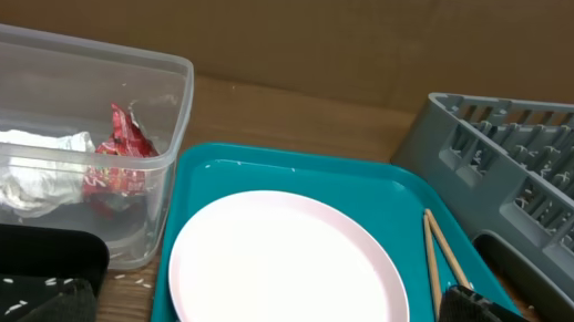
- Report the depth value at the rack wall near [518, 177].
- 357 millimeters.
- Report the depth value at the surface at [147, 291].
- 258 millimeters.
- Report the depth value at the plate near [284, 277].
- 292 millimeters.
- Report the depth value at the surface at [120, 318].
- 236 millimeters.
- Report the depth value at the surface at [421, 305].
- 308 millimeters.
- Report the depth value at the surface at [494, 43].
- 627 millimeters.
